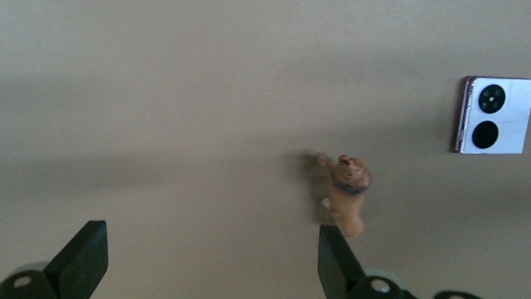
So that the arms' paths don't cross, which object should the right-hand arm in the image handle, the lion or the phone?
The phone
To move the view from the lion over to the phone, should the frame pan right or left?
Right
